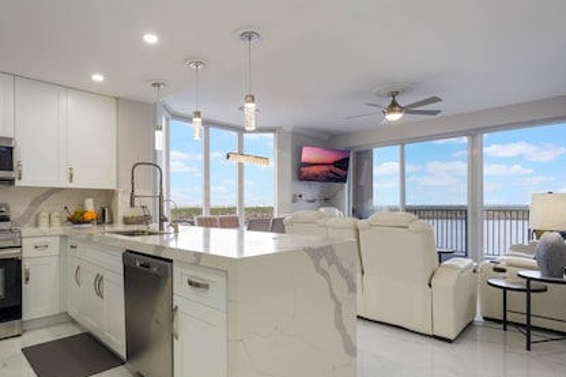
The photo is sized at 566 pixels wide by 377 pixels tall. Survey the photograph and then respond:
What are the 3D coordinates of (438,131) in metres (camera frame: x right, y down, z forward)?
(2.59, -0.94, 6.22)

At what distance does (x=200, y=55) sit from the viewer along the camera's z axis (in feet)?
9.58

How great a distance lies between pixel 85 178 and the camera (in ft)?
11.3

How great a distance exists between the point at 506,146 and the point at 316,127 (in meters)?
3.06

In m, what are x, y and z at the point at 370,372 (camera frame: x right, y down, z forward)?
(0.56, 1.20, 2.26)

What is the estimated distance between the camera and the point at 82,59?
9.28ft

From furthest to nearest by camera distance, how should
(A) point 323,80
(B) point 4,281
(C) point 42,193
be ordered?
(A) point 323,80
(C) point 42,193
(B) point 4,281

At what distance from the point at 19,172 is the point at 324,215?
289cm

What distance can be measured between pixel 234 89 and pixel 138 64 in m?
1.57

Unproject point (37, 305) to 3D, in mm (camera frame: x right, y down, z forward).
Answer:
(-2208, 1049, 2837)

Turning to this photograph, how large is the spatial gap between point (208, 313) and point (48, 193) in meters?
2.96

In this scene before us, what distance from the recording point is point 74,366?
2.19 meters

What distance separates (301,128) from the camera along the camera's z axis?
6.82 meters

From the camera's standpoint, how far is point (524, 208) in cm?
574

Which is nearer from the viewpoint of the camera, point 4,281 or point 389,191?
point 4,281

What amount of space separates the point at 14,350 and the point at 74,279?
0.66 metres

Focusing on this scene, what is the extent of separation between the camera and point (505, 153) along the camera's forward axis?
19.0ft

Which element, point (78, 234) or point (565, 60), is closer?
point (78, 234)

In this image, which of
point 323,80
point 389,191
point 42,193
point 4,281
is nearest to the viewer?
point 4,281

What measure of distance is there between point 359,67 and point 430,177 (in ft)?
11.0

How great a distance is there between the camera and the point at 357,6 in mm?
2548

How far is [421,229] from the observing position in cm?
275
